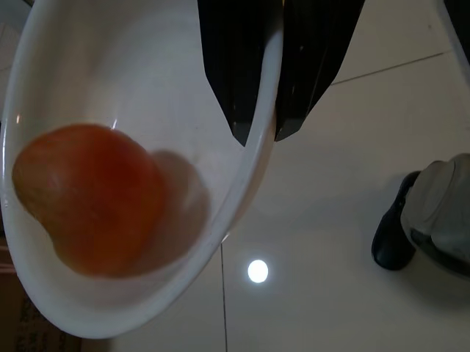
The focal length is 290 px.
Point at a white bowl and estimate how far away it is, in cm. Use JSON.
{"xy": [219, 234], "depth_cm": 7.2}
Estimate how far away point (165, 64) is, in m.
0.15
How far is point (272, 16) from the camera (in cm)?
6.3
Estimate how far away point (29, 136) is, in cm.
16.5
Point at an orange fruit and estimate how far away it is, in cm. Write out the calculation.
Pixel: (87, 198)
Edges: (53, 131), (140, 257)
Size in the image = √((140 − 53)² + (257 − 131)²) = 153 px
Real size ≈ 6.3 cm
Depth = focal length × real size ÷ size in the image = 290 × 6.3 ÷ 153 = 11.9 cm
